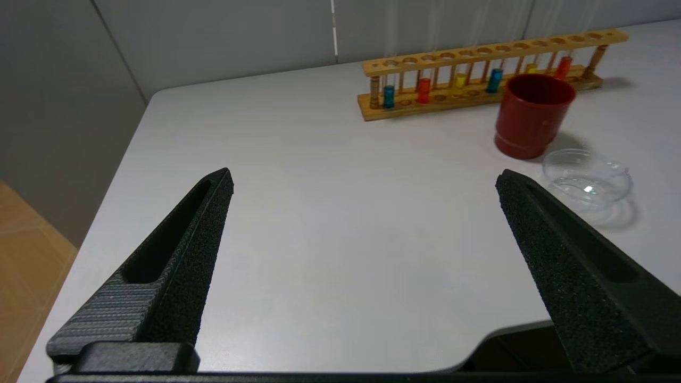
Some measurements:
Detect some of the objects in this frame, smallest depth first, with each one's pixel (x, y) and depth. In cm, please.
1. red cup: [533, 107]; 41.1 cm
2. clear glass dish: [586, 182]; 43.0 cm
3. test tube: [389, 88]; 54.5 cm
4. test tube: [423, 85]; 54.9 cm
5. test tube: [496, 75]; 55.8 cm
6. test tube: [563, 67]; 55.9 cm
7. test tube: [460, 78]; 57.3 cm
8. wooden test tube rack: [444, 96]; 58.1 cm
9. test tube: [479, 17]; 69.4 cm

